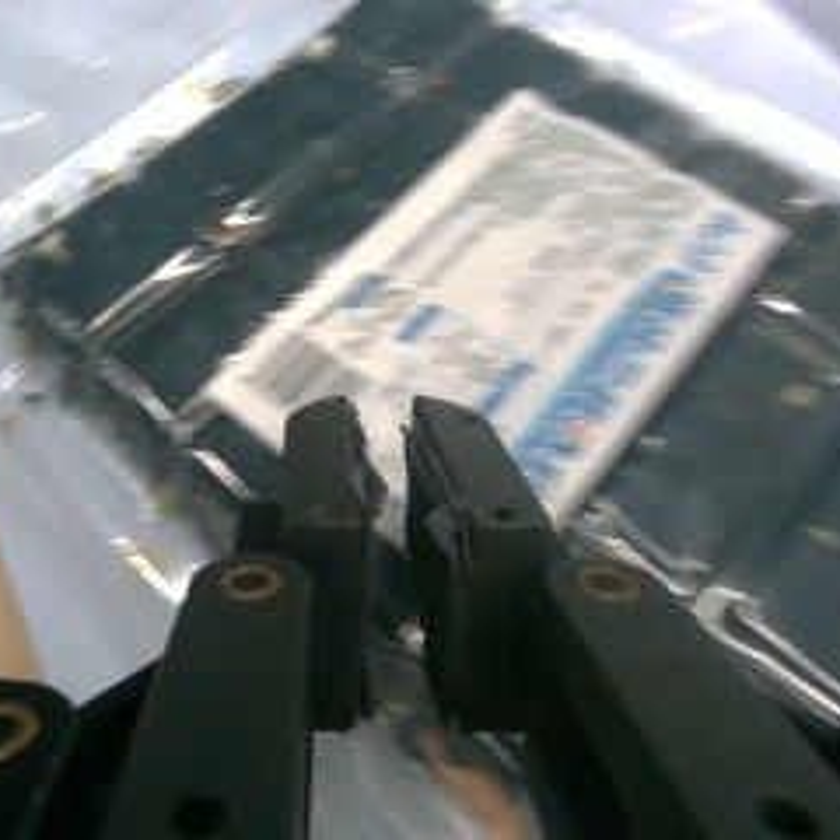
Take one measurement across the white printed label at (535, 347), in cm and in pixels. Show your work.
True span ~ 6.9 cm
Endpoints: (376, 225), (640, 427)
Span in the image = sqrt((640 - 376)**2 + (427 - 225)**2) = 332 px
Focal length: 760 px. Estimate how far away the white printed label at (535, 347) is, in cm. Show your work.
Distance from the camera = focal length * true span / span in the image = 760 * 6.9 / 332 = 15.8 cm
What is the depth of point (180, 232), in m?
0.17
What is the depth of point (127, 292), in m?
0.17
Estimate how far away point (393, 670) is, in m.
0.11
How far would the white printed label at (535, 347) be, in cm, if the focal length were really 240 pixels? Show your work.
Distance from the camera = focal length * true span / span in the image = 240 * 6.9 / 332 = 5.0 cm
